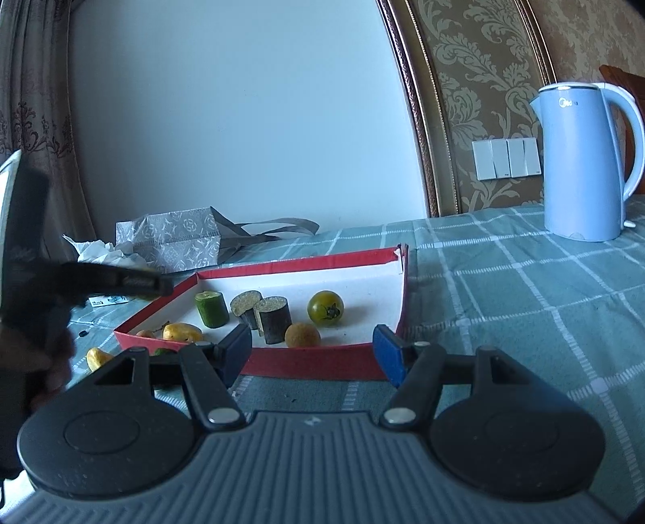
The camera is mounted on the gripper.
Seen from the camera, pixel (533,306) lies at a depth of 22.3 centimeters.
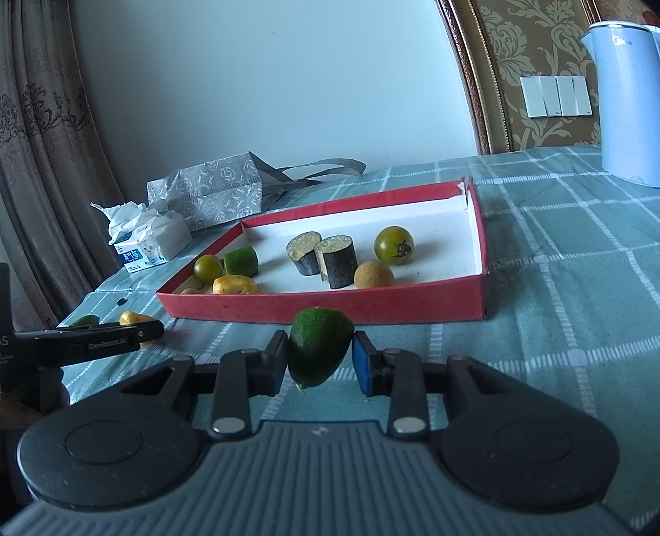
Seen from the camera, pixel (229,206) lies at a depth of 56.2 centimeters.
